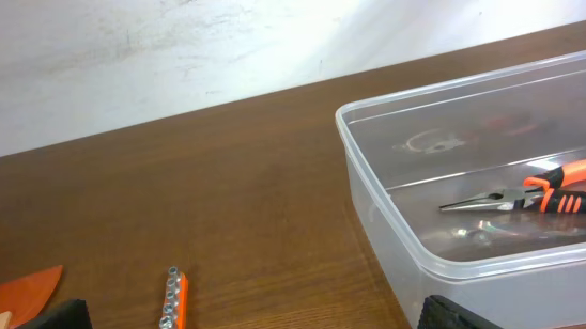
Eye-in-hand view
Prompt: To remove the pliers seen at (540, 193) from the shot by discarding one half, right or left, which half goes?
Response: right

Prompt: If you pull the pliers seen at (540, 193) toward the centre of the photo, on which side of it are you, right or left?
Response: left

